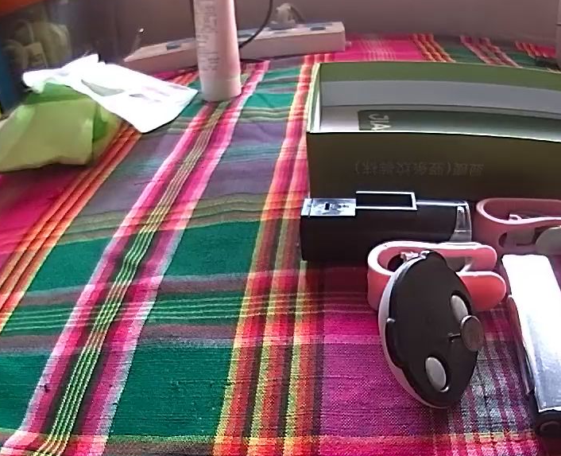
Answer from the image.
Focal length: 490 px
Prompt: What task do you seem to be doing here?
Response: Possibly sorting small items into a box.

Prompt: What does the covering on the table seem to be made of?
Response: It seems to be made of woven fabric.

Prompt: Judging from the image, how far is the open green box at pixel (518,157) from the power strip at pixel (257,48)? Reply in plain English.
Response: approx 39.7 centimeters

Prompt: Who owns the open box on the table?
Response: I can't tell from the photo.

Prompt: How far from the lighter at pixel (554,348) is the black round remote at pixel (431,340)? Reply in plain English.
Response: The distance is about 4.4 centimeters.

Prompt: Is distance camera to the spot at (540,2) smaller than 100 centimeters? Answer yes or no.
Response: Yes

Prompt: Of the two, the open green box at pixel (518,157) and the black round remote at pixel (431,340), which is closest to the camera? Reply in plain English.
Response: The black round remote, it seems.

